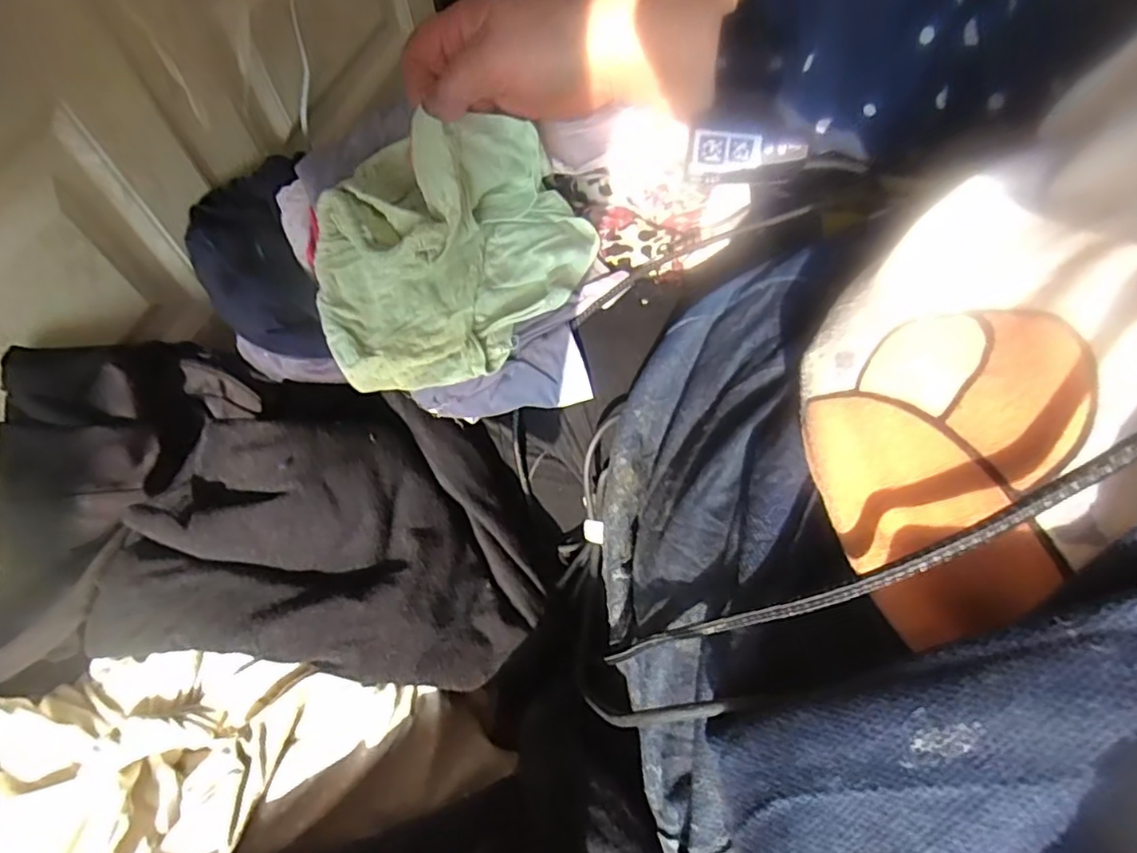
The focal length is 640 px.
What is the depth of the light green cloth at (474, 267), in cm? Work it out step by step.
Edges: (313, 250), (599, 250)
Real span ≈ 19.2 cm
Apparent span = 599 - 313 = 286 px
Distance from the camera = focal length · real span / apparent span = 640 · 19.2 / 286 = 43.0 cm
